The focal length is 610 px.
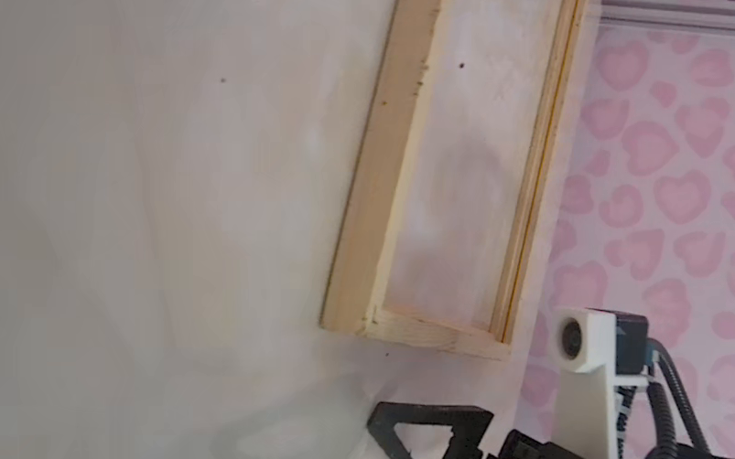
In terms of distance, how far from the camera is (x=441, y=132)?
1.166ft

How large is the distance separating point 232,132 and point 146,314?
0.057 metres

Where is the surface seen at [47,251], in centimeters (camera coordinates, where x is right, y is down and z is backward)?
(-7.0, 0.6, -15.1)

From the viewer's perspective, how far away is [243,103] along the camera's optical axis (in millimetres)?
202

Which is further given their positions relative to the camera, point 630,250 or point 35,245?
point 630,250

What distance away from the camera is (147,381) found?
0.601ft

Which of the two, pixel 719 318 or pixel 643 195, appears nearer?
pixel 719 318

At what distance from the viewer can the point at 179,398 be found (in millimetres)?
196

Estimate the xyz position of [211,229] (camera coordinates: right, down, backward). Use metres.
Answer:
(-0.045, 0.001, -0.197)

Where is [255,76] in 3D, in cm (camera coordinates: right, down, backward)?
(-3.3, -4.4, -20.5)

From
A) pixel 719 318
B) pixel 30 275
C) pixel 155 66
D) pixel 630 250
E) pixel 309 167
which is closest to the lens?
pixel 30 275

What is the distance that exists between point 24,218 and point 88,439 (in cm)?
5.7

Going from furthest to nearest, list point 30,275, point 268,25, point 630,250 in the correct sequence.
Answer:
point 630,250 > point 268,25 > point 30,275

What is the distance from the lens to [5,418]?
0.484 ft

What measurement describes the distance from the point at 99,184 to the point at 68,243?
15 millimetres

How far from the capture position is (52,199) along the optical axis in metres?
0.151

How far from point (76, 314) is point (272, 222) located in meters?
0.076

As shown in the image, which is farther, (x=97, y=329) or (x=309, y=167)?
(x=309, y=167)

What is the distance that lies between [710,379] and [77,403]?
30.62 inches

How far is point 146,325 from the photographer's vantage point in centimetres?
18.0

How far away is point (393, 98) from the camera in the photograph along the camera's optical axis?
27.7cm

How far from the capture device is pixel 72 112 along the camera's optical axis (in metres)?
0.151

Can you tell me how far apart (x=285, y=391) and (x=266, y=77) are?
11.3 centimetres
